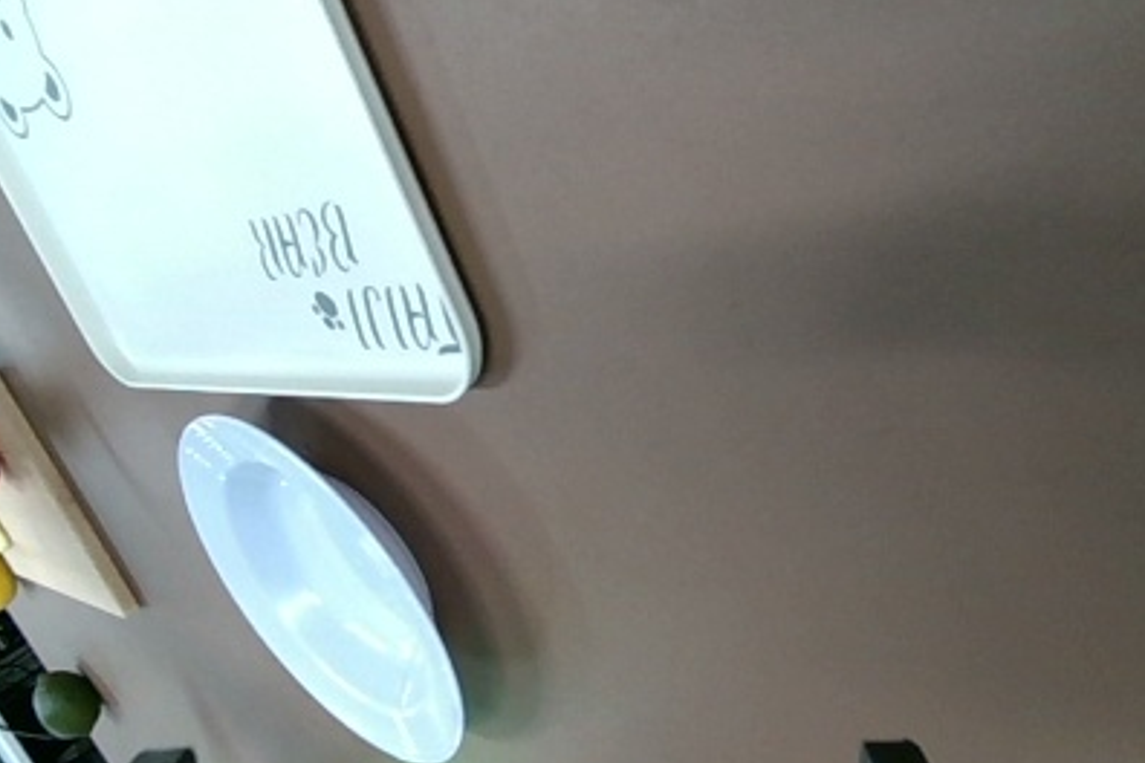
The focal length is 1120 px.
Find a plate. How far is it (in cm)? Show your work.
Location: (328, 585)
Opposite edges: (196, 423), (458, 743)
Size in pixels = √((458 − 196)² + (743 − 423)²) = 414 px
Actual size ≈ 21.0 cm
Depth = focal length × actual size / size in pixels = 1120 × 21.0 / 414 = 56.8 cm
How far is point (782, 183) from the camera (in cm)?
29.9
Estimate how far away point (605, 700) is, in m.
0.502
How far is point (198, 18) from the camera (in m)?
0.441
